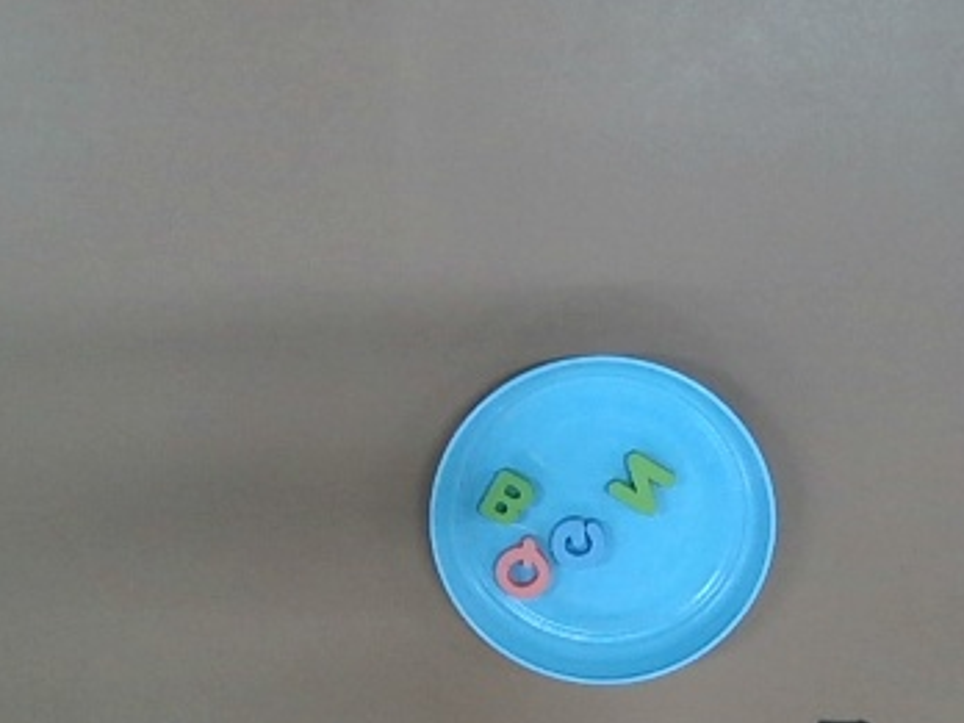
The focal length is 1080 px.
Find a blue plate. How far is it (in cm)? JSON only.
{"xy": [594, 414], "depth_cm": 62.1}
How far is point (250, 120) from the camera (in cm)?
60.1
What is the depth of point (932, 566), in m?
0.638
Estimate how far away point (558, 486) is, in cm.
63.1
